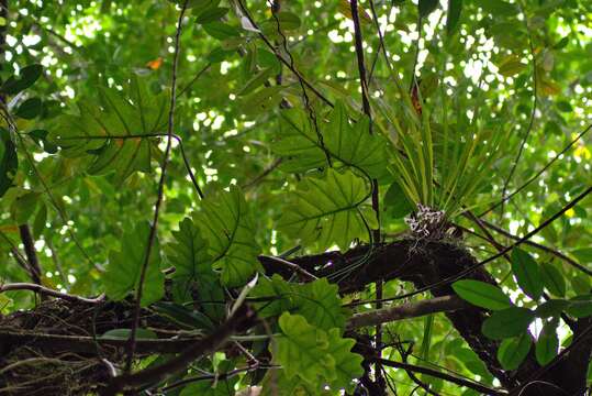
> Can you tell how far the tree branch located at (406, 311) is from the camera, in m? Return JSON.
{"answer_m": 2.015}
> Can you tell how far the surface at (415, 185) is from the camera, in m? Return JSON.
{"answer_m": 2.245}
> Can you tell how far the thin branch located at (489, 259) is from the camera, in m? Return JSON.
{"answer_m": 1.928}
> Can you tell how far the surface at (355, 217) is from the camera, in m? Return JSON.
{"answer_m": 2.056}
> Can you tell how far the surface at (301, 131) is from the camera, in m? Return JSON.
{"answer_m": 2.065}
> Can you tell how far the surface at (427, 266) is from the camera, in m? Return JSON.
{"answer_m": 2.180}
